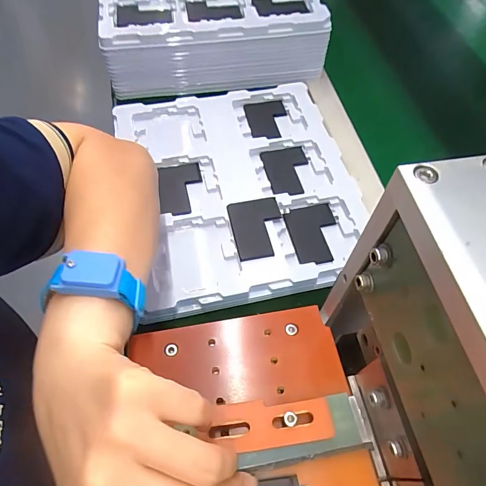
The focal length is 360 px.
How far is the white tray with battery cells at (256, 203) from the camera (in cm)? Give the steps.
Edge pixels: (159, 244), (369, 213)
Physical size ≈ 26.3 cm
Size in pixels = √((369 - 159)² + (244 - 213)²) = 212 px
Depth = focal length · physical size / size in pixels = 360 · 26.3 / 212 = 44.7 cm
